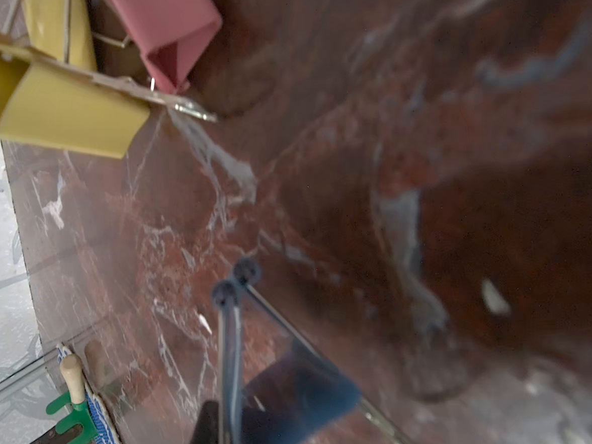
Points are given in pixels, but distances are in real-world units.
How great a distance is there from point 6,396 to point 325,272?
93.2 cm

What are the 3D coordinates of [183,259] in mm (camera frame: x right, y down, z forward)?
(-46, 14, 130)

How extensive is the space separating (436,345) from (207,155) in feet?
0.241

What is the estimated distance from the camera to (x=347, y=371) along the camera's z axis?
9.8 cm

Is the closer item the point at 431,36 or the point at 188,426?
the point at 431,36

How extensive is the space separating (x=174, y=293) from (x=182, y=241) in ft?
0.107

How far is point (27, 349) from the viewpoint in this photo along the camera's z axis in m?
0.632

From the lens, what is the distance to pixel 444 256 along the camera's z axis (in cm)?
7.2

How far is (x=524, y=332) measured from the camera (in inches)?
2.73

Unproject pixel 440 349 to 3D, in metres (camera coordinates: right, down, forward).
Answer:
(0.029, 0.025, 0.080)

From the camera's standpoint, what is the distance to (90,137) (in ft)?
0.293

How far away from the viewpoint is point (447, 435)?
8.7 centimetres

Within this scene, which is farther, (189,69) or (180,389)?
(180,389)

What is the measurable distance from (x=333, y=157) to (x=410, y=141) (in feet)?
0.052

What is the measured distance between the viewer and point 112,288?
0.635ft

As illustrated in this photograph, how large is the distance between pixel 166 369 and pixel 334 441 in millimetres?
112

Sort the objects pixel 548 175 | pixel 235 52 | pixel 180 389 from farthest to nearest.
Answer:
pixel 180 389
pixel 235 52
pixel 548 175

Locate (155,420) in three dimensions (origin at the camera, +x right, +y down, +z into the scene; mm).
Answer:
(-105, 138, 236)

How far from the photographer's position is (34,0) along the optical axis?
94 millimetres

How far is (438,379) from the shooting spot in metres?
0.083

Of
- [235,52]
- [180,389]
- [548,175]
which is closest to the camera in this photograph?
[548,175]

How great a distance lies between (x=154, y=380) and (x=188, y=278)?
115 mm
